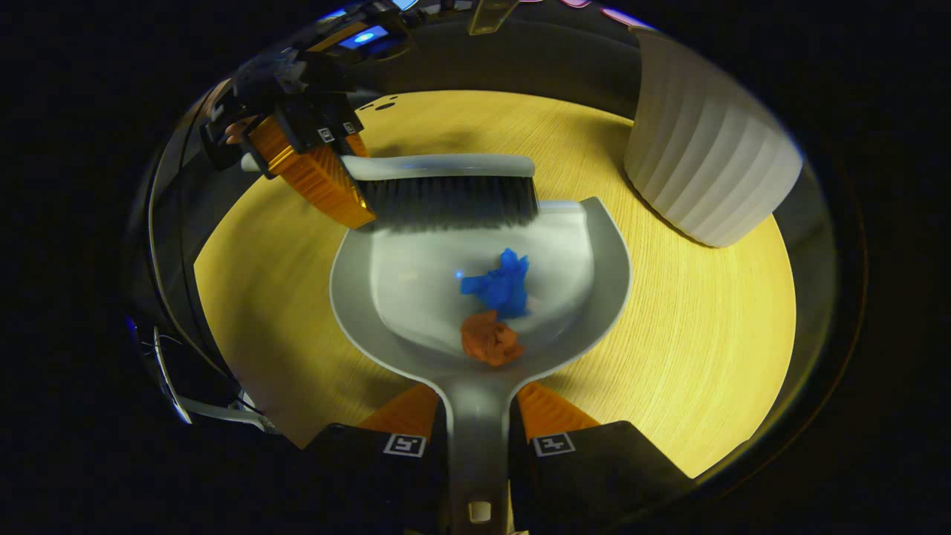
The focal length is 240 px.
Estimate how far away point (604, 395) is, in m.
0.120
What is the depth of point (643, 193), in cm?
18.4
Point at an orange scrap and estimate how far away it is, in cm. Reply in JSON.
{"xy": [488, 338], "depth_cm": 14.2}
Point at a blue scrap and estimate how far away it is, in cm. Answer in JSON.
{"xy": [499, 284], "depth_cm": 15.7}
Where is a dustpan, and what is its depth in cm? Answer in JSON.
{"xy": [416, 297], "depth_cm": 16.7}
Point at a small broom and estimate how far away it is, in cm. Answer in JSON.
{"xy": [445, 189], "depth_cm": 15.3}
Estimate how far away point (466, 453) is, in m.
0.073
